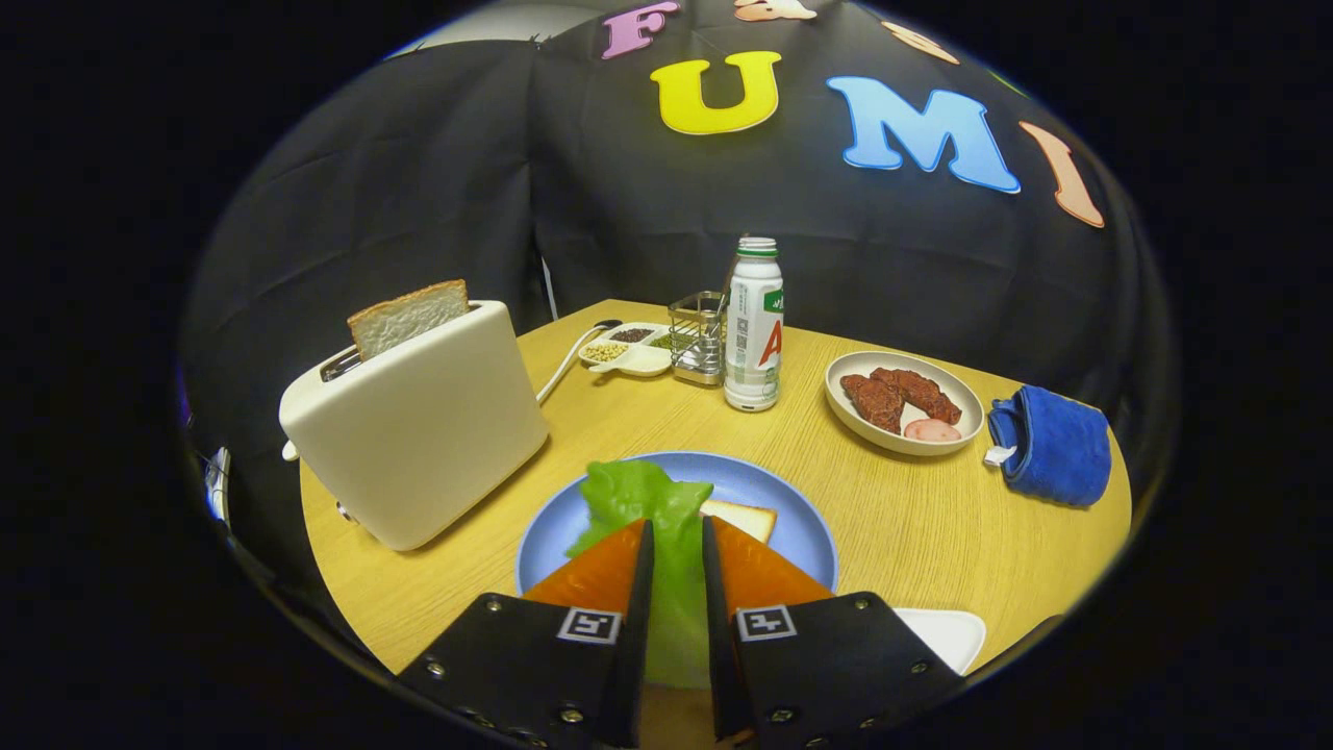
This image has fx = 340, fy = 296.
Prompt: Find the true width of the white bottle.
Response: That'd be about 57 millimetres.

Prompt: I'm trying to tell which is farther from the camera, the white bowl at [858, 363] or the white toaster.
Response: The white bowl is further.

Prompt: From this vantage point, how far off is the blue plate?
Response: The camera is 258 millimetres from the blue plate.

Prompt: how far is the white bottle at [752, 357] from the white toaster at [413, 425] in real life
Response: Best guess: 321 millimetres.

